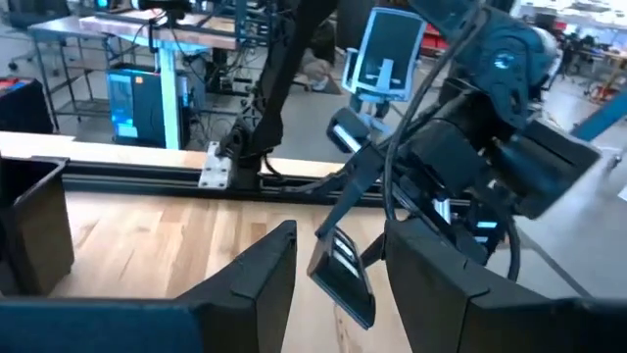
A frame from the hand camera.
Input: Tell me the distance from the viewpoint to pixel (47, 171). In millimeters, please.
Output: About 344 millimeters from the camera.
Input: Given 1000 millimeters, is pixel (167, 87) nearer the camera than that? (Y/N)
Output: N
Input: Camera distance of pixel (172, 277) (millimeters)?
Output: It's roughly 424 millimeters from the lens.
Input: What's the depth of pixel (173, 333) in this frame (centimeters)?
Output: About 3.6 centimeters from the camera.
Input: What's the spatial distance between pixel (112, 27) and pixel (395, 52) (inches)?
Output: About 76.0 inches, straight-line.
